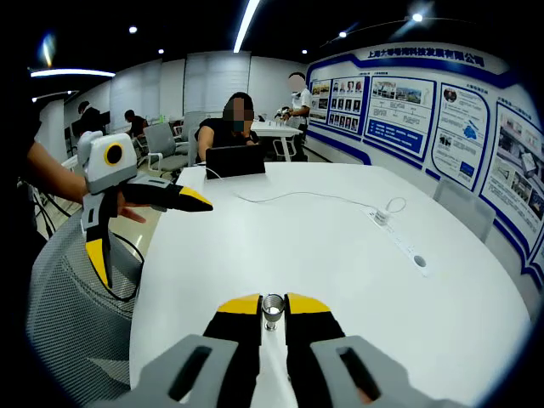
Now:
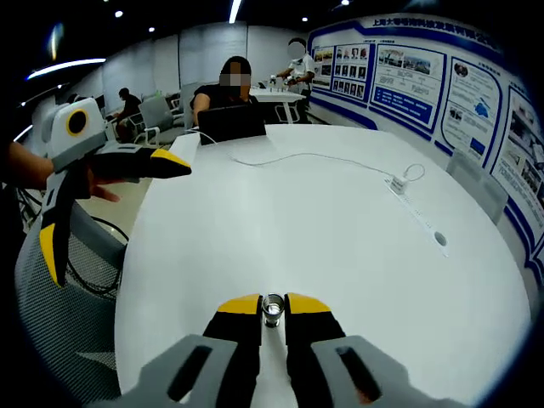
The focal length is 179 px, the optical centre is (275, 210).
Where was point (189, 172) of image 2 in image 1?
[210, 209]
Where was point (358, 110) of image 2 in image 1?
[352, 144]
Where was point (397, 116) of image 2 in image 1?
[389, 147]
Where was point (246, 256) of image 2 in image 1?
[250, 276]
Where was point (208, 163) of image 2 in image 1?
[214, 197]
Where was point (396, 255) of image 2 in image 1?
[375, 277]
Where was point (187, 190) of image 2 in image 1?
[197, 220]
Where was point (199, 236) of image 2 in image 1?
[210, 259]
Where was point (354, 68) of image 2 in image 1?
[349, 101]
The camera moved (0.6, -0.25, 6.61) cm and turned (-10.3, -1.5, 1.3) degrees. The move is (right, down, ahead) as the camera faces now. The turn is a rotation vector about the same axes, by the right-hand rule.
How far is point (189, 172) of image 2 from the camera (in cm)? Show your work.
In image 1: (210, 209)
Lens distortion: too large to triangulate
Depth by eye ≈ 15.7 cm
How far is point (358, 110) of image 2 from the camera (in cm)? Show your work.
In image 1: (352, 144)
Lens distortion: too large to triangulate
Depth by eye ≈ 245.1 cm
